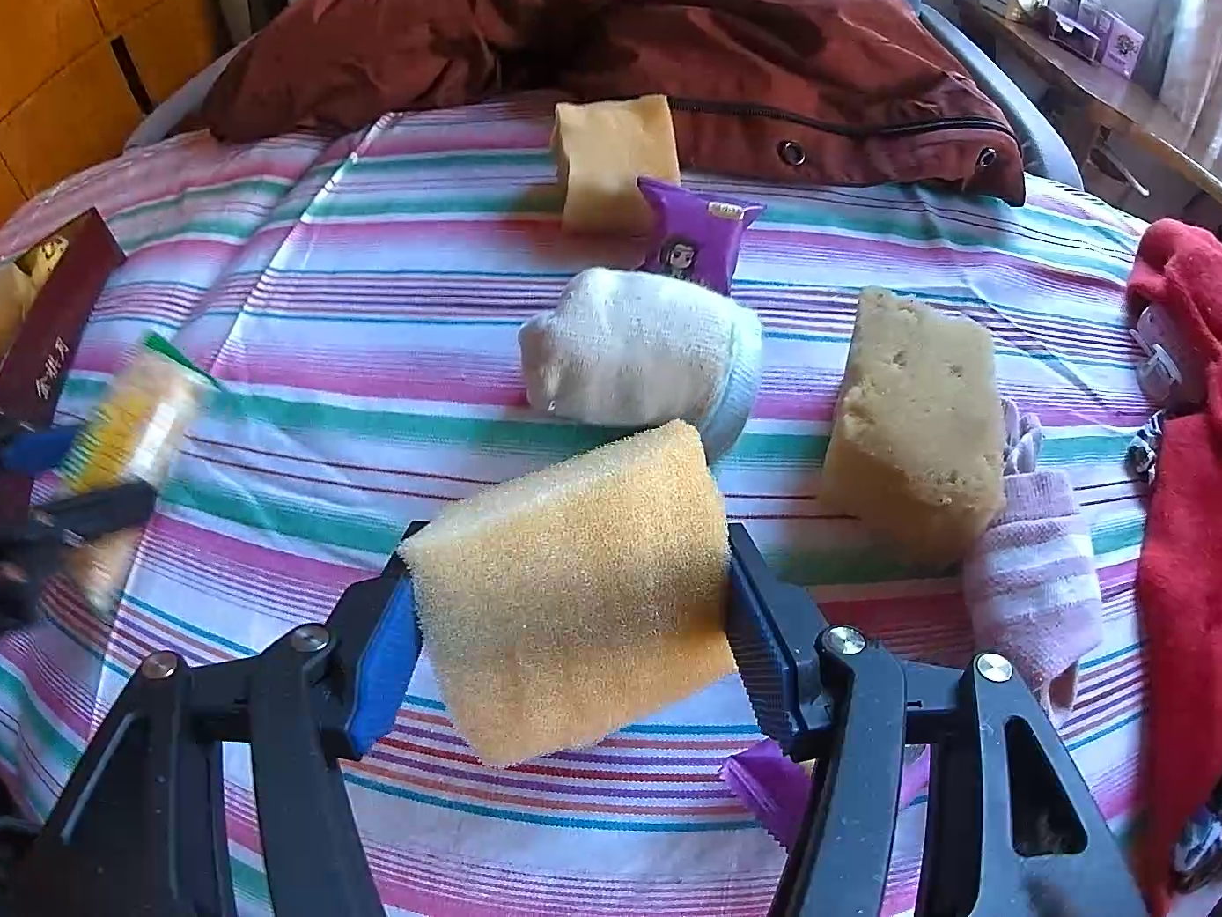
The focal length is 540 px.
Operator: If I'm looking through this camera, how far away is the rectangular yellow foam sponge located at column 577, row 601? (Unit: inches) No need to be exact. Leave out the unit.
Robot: 4
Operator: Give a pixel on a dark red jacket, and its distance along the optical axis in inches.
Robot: column 622, row 28, 11 inches
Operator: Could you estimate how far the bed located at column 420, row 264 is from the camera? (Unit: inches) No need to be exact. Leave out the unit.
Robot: 10
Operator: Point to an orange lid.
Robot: no orange lid in view
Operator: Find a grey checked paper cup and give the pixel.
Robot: no grey checked paper cup visible
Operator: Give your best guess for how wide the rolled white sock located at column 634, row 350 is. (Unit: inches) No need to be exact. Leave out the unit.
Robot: 2
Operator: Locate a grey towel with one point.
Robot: no grey towel in view
